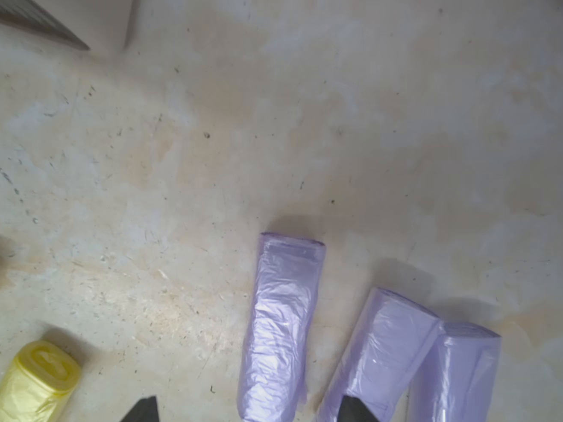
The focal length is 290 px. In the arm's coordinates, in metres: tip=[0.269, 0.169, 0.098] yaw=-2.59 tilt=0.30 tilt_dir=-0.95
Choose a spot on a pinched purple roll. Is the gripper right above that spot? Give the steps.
Pinched purple roll: pixel (292, 258)
Going straight down, the gripper lands at: (255, 318)
Gap right in the picture ≈ 0.019 m
Gap up in the picture ≈ 0.031 m
Picture right, in the arm's axes = (cos(yaw), sin(yaw)) = (cos(-2.59), sin(-2.59)) = (-0.852, -0.524)
Picture up, in the arm's axes = (-sin(yaw), cos(yaw)) = (0.524, -0.852)
Move = gap right * picture right + gap up * picture up = 0.019 * (-0.852, -0.524) + 0.031 * (0.524, -0.852) = (0.000, -0.036) m
New position = tip + move = (0.269, 0.169) + (0.000, -0.036) = (0.269, 0.133) m
Distance to move = sqrt(0.000^2 + (-0.036)^2) = 0.036 m
Lined up (within 0.02 m)? 0.036 >= 0.02, so no
